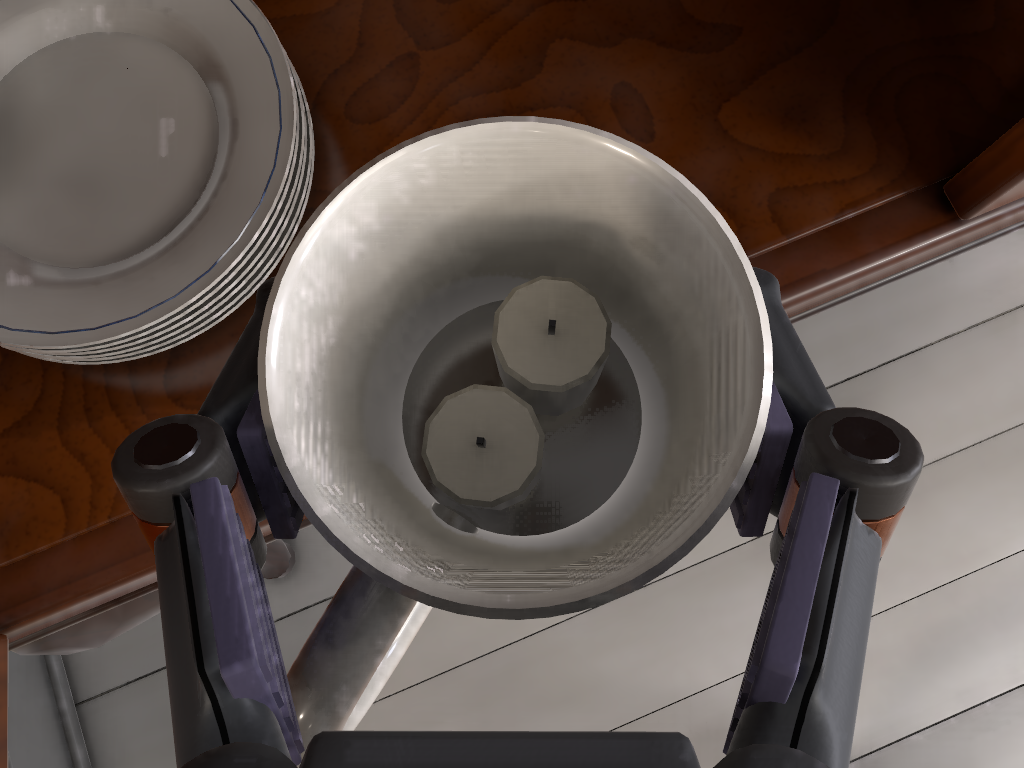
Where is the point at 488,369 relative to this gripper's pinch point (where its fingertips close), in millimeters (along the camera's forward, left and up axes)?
(28, 6, -3)

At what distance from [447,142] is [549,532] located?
85 mm

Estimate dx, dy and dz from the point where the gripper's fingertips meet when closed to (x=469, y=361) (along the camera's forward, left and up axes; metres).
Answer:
(0.029, 0.010, -0.001)

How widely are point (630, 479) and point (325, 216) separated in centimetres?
8.1

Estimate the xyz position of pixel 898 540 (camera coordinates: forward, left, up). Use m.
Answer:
(0.704, -0.368, -0.149)

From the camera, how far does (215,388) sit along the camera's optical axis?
0.112 m

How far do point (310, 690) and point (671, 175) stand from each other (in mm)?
88

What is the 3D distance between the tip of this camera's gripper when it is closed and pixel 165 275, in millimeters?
206

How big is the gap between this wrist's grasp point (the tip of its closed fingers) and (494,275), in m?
0.025

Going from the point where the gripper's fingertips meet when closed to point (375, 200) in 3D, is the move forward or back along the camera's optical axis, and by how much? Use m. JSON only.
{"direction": "back", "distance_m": 0.024}

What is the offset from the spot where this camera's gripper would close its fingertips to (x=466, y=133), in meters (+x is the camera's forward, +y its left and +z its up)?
(-0.027, 0.008, 0.031)

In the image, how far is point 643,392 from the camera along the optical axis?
0.159 metres

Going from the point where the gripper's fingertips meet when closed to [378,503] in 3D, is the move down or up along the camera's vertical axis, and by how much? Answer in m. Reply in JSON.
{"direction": "down", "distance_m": 0.026}

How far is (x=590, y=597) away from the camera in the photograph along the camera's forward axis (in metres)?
0.096

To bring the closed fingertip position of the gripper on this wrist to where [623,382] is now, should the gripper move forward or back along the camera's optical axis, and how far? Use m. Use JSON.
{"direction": "forward", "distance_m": 0.027}

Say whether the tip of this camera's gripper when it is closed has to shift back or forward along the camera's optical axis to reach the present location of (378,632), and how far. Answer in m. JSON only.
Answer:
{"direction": "back", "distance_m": 0.032}

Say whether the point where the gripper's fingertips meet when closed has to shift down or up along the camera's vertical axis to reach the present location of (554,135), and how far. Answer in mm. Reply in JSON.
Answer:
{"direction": "up", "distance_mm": 31}

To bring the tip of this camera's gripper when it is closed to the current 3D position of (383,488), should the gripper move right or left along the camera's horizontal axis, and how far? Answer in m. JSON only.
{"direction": "left", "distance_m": 0.024}

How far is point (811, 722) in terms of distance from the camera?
7.6 centimetres

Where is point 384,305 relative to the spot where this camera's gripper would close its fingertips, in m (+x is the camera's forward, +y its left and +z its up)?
(0.001, 0.025, 0.009)
